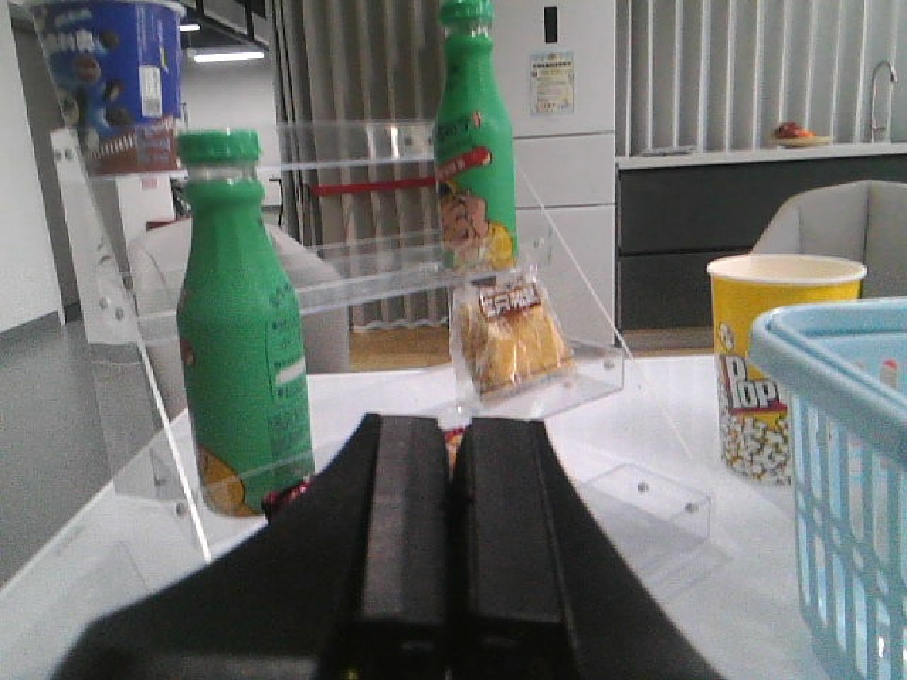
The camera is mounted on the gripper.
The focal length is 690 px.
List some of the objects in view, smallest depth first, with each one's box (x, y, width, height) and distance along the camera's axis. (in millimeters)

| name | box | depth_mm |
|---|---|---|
| light blue plastic basket | [750, 298, 157, 382] | 316 |
| green bottle | [177, 130, 136, 386] | 366 |
| blue cylindrical container | [30, 0, 154, 174] | 446 |
| packaged bread snack | [451, 273, 124, 128] | 512 |
| green bottle | [435, 0, 82, 271] | 542 |
| yellow popcorn cup | [707, 254, 159, 230] | 588 |
| gray chair | [751, 180, 156, 118] | 1635 |

